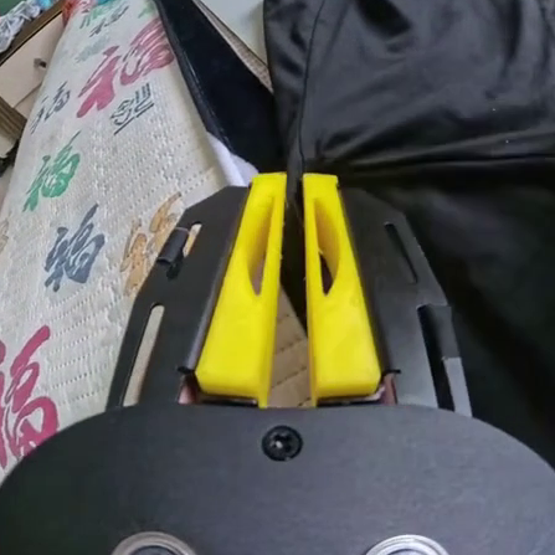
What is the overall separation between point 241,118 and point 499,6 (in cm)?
26.9

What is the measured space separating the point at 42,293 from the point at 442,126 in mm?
423

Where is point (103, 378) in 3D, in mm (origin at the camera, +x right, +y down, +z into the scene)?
(-140, 90, 271)

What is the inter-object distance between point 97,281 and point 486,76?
38.0 cm

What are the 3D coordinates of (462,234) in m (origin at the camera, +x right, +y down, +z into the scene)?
(0.106, -0.020, 0.184)

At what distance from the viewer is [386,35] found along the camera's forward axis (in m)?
0.249

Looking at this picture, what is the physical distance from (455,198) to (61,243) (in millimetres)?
405

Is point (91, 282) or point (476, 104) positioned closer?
point (476, 104)

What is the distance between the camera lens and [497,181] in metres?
0.183

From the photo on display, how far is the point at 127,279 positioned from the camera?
296 millimetres

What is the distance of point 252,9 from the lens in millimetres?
376

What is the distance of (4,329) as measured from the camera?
36.2cm

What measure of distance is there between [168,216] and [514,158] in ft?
0.895

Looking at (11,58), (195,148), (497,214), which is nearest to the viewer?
(497,214)

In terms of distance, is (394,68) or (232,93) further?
(232,93)

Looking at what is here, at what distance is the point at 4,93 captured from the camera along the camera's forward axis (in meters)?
1.390

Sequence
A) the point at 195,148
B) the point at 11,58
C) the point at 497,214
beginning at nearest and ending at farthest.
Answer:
the point at 497,214
the point at 195,148
the point at 11,58

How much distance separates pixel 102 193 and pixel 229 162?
18.6cm

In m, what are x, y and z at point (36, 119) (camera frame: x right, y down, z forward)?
(-0.550, -0.310, 0.617)

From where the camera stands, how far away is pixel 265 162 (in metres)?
0.264

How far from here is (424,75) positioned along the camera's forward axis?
21.9 cm

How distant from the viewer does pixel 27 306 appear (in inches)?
13.92

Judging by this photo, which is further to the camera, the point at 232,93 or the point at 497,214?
the point at 232,93
